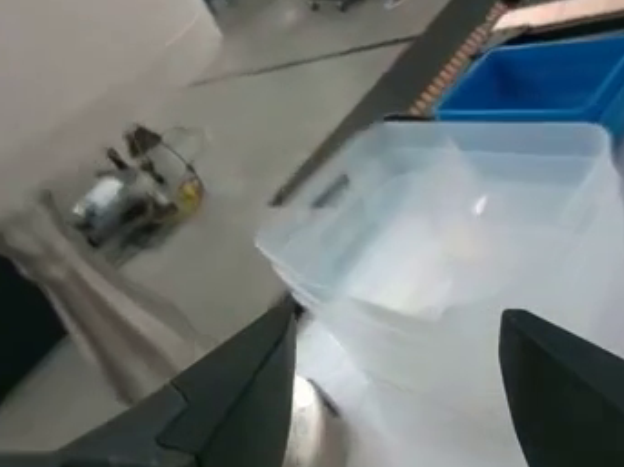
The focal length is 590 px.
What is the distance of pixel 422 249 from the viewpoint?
511mm

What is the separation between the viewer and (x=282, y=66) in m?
4.151

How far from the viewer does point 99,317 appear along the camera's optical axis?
309mm

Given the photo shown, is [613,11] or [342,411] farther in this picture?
[613,11]

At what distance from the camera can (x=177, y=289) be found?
251.9 centimetres

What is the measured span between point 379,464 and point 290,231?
0.557ft

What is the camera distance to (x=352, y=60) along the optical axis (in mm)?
3585

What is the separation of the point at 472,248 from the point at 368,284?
9.1 centimetres

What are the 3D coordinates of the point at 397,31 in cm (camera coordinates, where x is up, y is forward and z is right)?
(123.4, 356.6, 52.6)

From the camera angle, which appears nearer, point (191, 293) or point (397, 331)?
point (397, 331)

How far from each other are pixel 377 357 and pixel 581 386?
33.3 centimetres

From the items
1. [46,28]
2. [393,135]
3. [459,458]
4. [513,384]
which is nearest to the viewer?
[513,384]

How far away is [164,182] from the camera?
348.0cm

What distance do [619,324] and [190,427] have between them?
364 millimetres

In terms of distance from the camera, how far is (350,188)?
0.468m

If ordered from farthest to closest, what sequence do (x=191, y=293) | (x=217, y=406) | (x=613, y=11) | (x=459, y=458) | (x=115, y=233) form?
(x=115, y=233)
(x=191, y=293)
(x=613, y=11)
(x=459, y=458)
(x=217, y=406)

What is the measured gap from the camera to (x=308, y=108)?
3.374m

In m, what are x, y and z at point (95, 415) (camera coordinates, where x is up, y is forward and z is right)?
(-0.690, 2.278, -0.817)

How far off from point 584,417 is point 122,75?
0.591ft

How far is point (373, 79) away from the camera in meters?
3.199

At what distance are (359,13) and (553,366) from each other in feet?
14.505

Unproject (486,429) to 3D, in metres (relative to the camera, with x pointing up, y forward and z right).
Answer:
(-0.120, 0.353, 0.107)

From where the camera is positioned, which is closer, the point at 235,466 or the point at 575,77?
the point at 235,466
